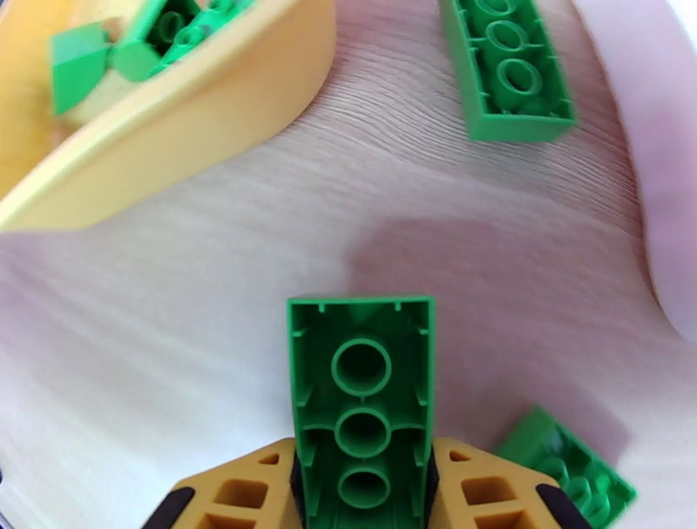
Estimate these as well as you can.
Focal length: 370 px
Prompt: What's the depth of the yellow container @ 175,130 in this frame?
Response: ~6.8 centimeters

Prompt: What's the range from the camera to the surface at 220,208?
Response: ~11.5 centimeters

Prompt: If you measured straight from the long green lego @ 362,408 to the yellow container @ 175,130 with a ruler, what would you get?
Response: ~7.4 centimeters

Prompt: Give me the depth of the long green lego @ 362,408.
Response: ~7.7 centimeters

